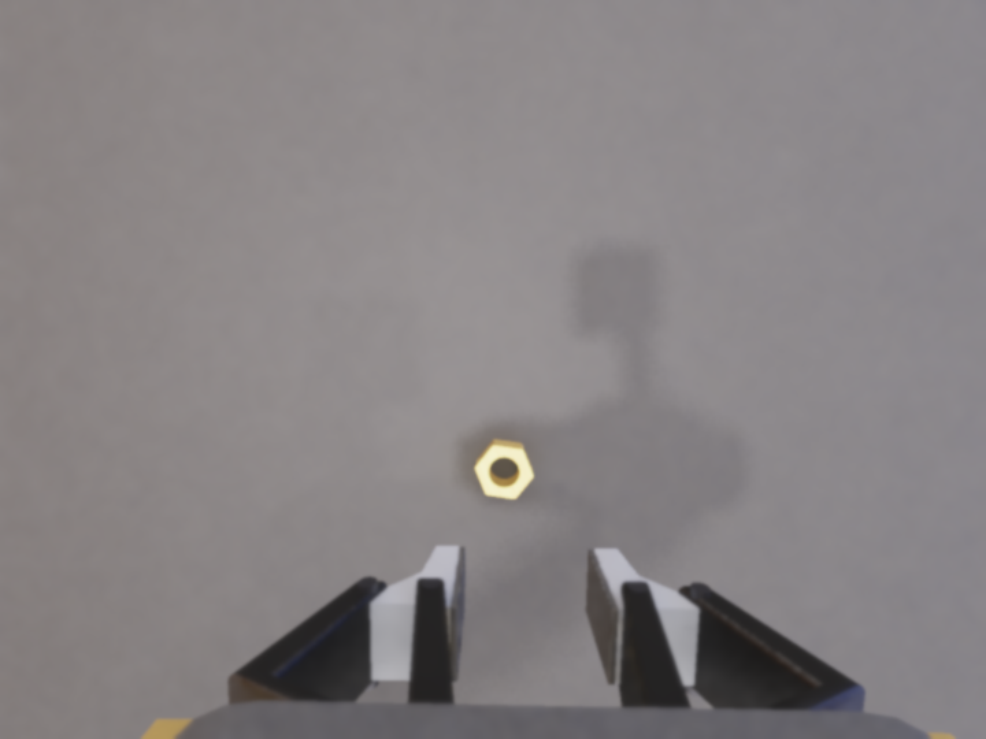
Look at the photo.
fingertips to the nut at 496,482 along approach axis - 108 mm
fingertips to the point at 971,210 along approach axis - 113 mm
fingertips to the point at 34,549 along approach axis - 122 mm
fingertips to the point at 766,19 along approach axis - 117 mm
